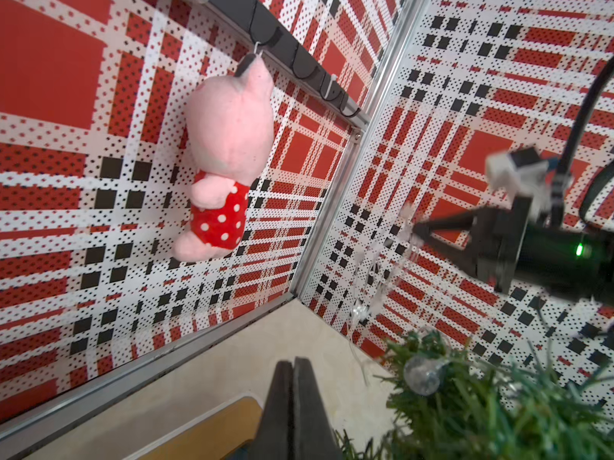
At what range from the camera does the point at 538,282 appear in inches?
9.58

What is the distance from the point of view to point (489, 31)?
0.528 meters

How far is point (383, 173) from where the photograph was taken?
0.644m

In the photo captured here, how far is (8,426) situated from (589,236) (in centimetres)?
60.1

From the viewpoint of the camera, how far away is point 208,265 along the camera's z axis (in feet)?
1.511

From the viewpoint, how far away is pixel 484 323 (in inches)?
22.43

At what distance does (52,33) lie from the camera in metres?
0.175

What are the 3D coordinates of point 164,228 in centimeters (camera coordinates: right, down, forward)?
(-19.6, -0.2, 34.4)

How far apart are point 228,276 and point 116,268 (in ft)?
0.745

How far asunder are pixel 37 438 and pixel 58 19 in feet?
1.263

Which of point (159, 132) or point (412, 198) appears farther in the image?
point (412, 198)

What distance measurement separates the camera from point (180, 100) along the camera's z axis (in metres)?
0.274

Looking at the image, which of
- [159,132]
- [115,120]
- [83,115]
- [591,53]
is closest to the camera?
[83,115]

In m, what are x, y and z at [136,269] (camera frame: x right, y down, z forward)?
(-0.233, 0.050, 0.339)

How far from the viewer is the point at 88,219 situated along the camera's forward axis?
0.259 m

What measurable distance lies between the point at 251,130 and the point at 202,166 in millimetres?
59

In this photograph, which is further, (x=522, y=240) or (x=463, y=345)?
(x=463, y=345)
